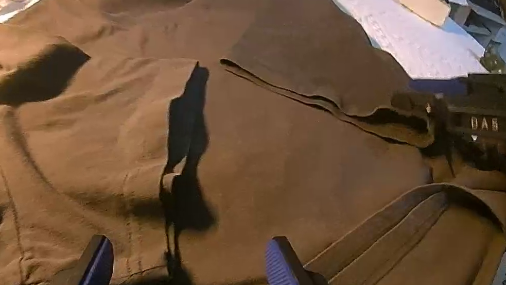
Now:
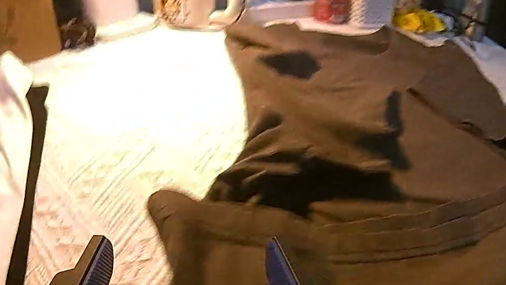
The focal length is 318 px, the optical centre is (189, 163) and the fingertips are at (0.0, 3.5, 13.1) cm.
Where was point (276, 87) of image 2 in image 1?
[5, 132]
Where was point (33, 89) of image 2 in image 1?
out of view
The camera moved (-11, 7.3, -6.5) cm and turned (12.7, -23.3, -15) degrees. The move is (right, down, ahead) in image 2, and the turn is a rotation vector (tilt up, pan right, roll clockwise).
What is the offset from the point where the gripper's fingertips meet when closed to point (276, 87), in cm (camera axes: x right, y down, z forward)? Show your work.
In image 1: (5, 132)
Lens distortion: too large to triangulate
Depth ≈ 26.5 cm
Right of the camera ≈ 7.6 cm
Down from the camera ≈ -6.6 cm
From the fingertips = (right, down, depth) − fingertips = (7.6, -6.6, 26.5) − (0.0, 3.5, 13.1) = (7.6, -10.1, 13.4) cm
Is that point where the fingertips would close? no
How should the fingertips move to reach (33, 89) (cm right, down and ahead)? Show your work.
In image 1: out of view, so can't triangulate
Depth ≈ 30.5 cm
Right of the camera ≈ -16.7 cm
Down from the camera ≈ -7.8 cm
From the fingertips = (right, down, depth) − fingertips = (-16.7, -7.8, 30.5) − (0.0, 3.5, 13.1) = (-16.7, -11.3, 17.4) cm
Is that point where the fingertips would close? no
